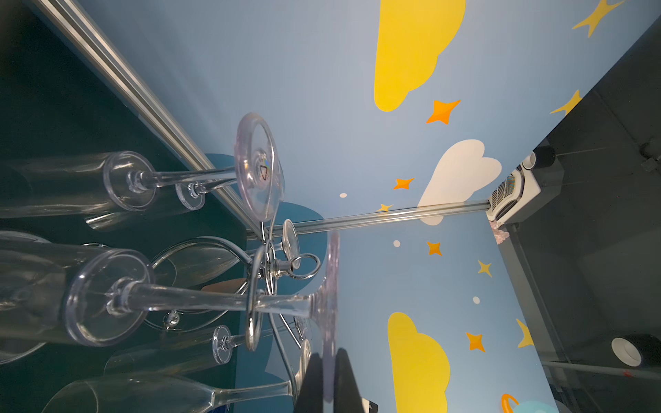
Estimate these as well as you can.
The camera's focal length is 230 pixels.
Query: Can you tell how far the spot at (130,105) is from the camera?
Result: 41.7 cm.
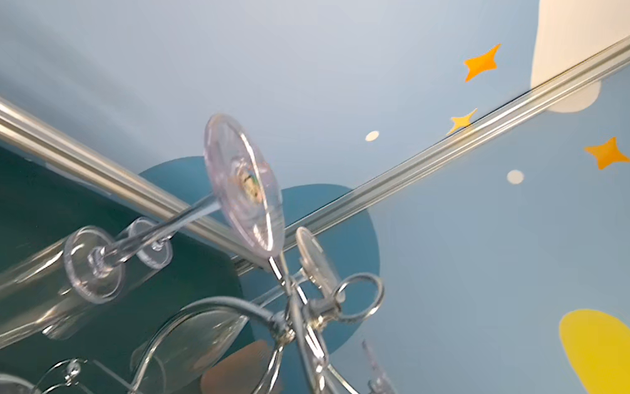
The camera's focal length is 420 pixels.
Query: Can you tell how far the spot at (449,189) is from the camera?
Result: 91.5 cm.
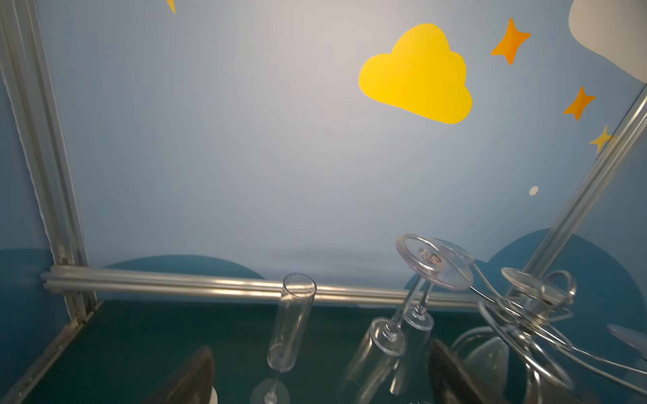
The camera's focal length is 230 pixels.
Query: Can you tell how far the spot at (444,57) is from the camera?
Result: 42.0 cm.
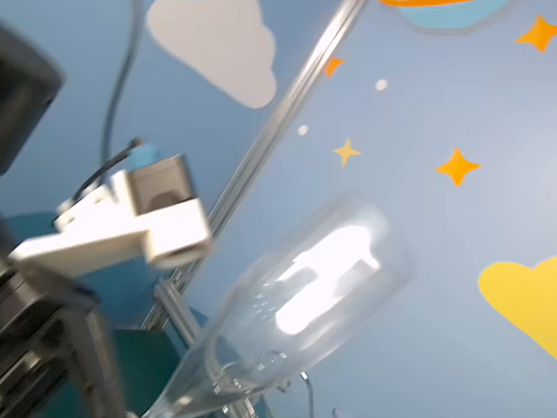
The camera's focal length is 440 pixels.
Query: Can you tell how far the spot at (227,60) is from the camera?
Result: 80.1 cm.
